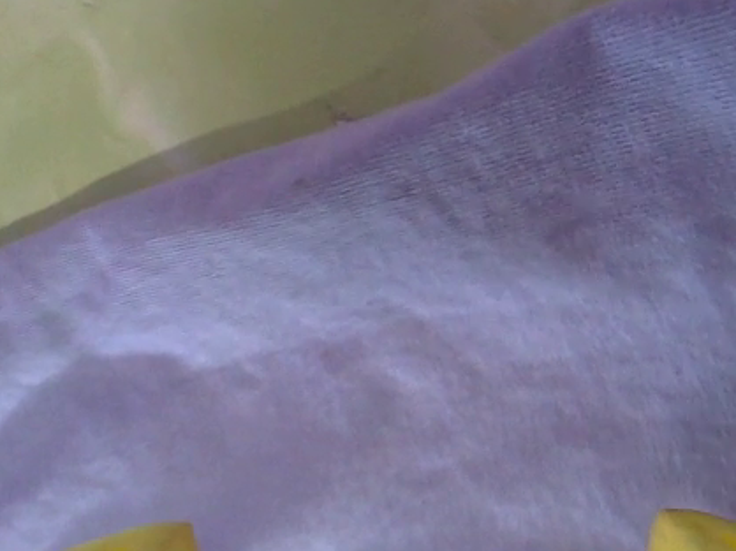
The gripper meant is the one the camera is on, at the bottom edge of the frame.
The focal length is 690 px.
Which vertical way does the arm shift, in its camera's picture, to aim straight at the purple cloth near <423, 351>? up
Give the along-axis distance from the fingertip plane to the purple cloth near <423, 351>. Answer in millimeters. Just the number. 32
